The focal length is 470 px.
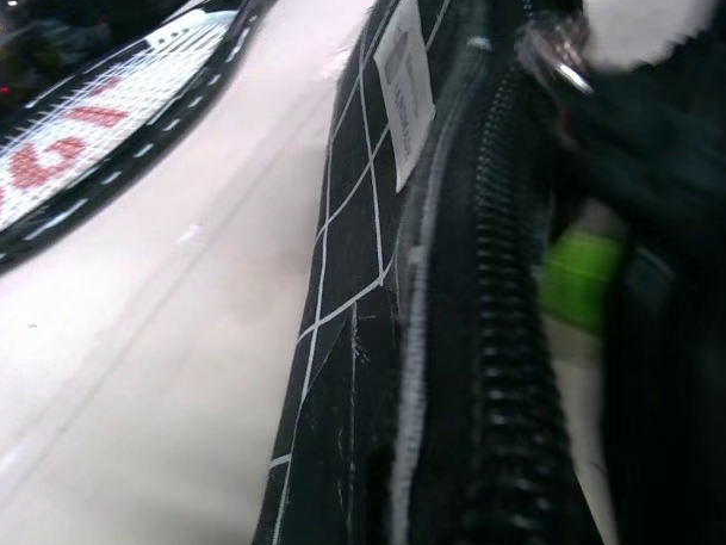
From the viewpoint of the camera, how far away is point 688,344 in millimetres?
91

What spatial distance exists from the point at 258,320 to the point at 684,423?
0.135 m

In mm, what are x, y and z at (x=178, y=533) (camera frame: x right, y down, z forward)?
(-53, 75, 133)

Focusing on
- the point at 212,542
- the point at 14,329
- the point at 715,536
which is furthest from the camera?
the point at 14,329

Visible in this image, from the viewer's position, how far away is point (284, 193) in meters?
0.229

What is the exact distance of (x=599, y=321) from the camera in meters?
0.130

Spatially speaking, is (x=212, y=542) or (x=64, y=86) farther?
(x=64, y=86)

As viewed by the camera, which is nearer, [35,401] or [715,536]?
[715,536]

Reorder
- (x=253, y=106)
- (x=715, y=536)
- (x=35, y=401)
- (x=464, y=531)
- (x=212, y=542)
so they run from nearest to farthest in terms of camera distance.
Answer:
(x=464, y=531)
(x=715, y=536)
(x=212, y=542)
(x=35, y=401)
(x=253, y=106)

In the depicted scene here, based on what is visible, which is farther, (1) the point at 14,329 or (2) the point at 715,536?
(1) the point at 14,329

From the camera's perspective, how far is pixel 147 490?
0.146 metres

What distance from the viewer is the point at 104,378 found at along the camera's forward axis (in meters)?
0.189

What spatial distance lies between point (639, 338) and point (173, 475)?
14.0cm

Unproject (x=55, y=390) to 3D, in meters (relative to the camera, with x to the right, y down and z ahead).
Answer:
(-0.129, 0.050, 0.195)

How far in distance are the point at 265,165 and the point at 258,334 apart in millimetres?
115

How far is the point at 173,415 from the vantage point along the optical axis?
6.41 inches

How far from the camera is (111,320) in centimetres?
21.3

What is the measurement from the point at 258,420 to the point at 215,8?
0.443 metres

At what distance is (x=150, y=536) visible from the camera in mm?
135

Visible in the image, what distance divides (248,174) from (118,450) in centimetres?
14.9

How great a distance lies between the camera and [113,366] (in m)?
0.192

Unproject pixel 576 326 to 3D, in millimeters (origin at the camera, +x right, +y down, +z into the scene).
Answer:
(61, 15, 133)
